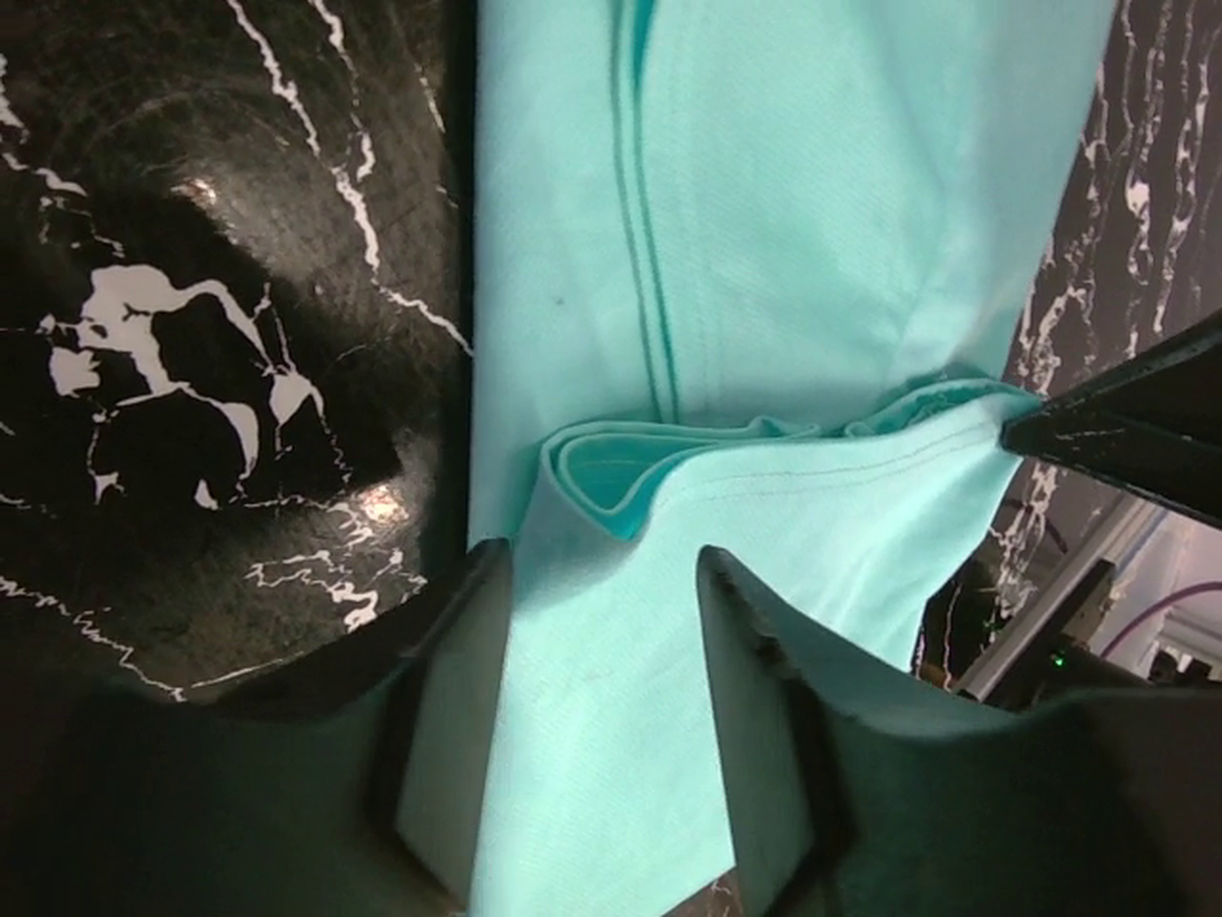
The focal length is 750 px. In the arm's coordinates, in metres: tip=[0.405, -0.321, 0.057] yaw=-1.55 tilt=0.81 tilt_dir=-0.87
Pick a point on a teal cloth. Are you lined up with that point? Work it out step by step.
Teal cloth: at (766, 218)
Spot straight below the gripper: (540, 520)
Offset right in the picture ≈ 0.074 m
Offset up in the picture ≈ 0.060 m
Picture right, in the arm's axes = (cos(yaw), sin(yaw)) = (cos(-1.55), sin(-1.55)) = (0.021, -1.000)
Picture up, in the arm's axes = (-sin(yaw), cos(yaw)) = (1.000, 0.021)
Move = offset right × picture right + offset up × picture up = 0.074 × (0.021, -1.000) + 0.060 × (1.000, 0.021) = (0.062, -0.073) m
Target = tip + move = (0.405, -0.321) + (0.062, -0.073) = (0.467, -0.394) m
Length of the move = √(0.062² + (-0.073)²) = 0.096 m
Lined up (within 0.02 m)? 0.096 ≥ 0.02, so no
